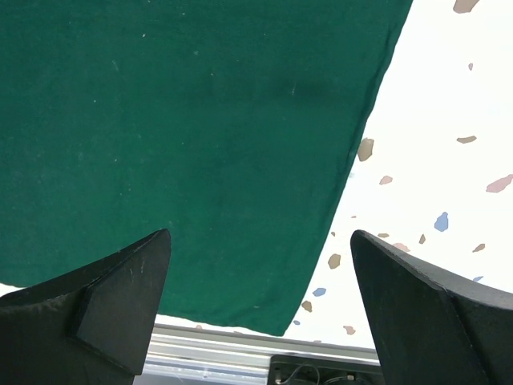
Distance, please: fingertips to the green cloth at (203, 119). 0.126 meters.
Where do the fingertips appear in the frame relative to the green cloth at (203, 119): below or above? Below.
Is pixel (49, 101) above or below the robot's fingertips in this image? Above.
